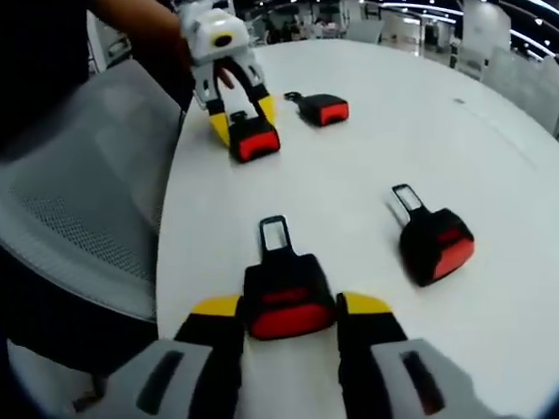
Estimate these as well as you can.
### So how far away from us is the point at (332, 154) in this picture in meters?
0.223 meters

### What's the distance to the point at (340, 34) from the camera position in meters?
4.047 meters

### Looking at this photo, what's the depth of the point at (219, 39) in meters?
0.180 meters

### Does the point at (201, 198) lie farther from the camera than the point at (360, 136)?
No

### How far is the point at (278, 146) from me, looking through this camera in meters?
0.229 meters

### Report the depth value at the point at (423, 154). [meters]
0.204 meters

